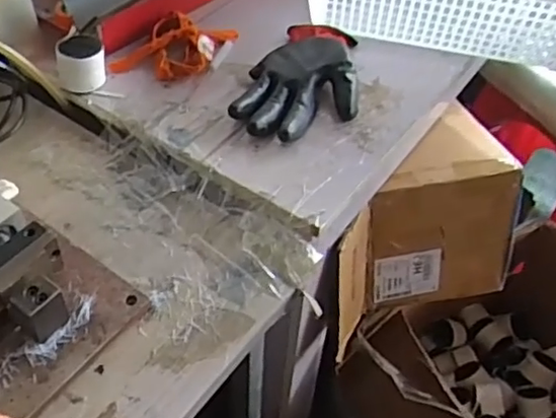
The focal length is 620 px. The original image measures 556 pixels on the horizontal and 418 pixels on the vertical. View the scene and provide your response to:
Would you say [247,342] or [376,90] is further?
[376,90]

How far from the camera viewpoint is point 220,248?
0.557 metres

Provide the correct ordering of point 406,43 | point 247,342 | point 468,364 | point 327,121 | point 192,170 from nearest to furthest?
point 247,342
point 192,170
point 327,121
point 406,43
point 468,364

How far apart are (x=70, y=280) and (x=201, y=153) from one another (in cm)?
18.1

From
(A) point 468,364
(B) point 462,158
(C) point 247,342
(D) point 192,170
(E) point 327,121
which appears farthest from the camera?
(A) point 468,364

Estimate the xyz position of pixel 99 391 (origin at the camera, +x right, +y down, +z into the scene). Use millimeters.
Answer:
(-134, 136, 467)

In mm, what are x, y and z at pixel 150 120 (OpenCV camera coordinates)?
(-134, -93, 643)

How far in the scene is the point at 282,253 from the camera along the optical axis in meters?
0.549

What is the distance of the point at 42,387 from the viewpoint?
1.495 ft

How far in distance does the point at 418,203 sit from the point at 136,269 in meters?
0.413

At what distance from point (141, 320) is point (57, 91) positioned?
30.2cm

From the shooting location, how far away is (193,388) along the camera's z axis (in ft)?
1.552

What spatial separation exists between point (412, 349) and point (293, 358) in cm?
19.8

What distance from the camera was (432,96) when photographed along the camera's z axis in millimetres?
703

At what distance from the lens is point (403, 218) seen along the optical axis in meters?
0.824

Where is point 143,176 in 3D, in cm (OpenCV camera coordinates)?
(-13.4, -3.3, 61.1)

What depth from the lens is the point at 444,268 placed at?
0.889 m

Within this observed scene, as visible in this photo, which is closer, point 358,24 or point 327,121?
point 327,121

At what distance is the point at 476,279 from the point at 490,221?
0.348 ft

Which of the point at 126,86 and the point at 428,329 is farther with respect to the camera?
the point at 428,329

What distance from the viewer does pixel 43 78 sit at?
0.650 metres

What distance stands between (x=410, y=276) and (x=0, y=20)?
61.5 centimetres

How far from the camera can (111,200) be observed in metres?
0.595
